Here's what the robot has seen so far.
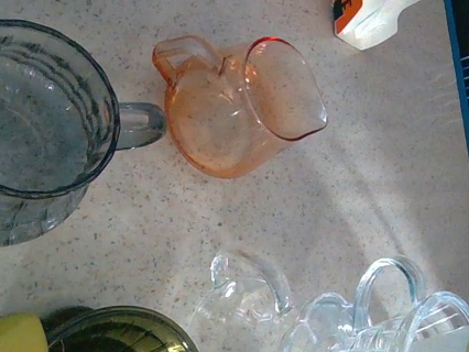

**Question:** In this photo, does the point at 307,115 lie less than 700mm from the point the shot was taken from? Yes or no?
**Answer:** Yes.

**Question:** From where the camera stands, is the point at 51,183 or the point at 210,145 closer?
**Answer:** The point at 51,183.

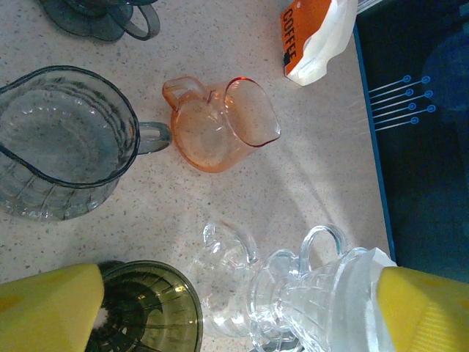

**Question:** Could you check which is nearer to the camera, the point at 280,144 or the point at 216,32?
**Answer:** The point at 216,32.

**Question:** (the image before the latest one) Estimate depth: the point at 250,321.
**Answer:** 356mm.

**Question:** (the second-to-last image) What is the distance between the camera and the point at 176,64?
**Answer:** 303mm.

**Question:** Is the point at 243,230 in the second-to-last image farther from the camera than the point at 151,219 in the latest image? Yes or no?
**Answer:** Yes.

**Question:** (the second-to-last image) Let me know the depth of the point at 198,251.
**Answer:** 335mm.

